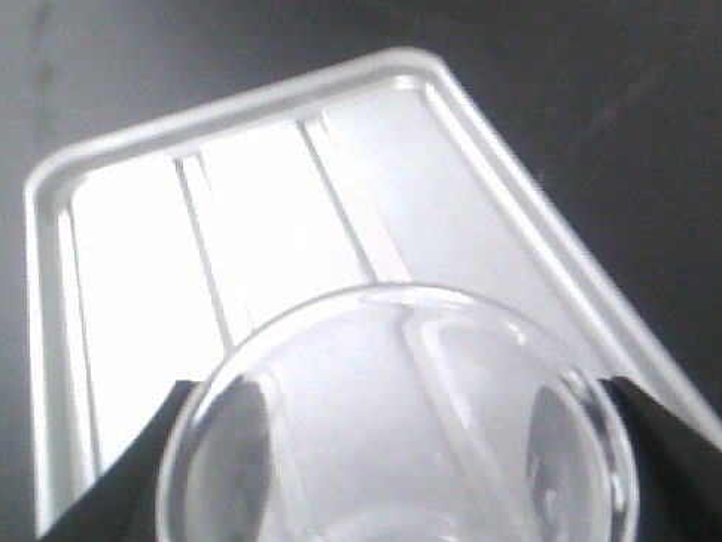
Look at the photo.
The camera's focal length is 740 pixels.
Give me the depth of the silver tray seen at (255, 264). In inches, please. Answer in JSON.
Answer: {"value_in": 8.5}
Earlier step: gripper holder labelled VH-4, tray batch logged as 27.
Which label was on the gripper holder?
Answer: VH-4
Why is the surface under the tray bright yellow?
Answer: It isn't yellow; it's dark, nearly black.
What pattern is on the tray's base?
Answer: Straight parallel ridges
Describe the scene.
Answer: A shiny, pale metallic tray with a raised rim lies on a dark surface. A clear, rounded object fills the bottom of the view, with dark parts at either side of it. The picture is slightly blurry.
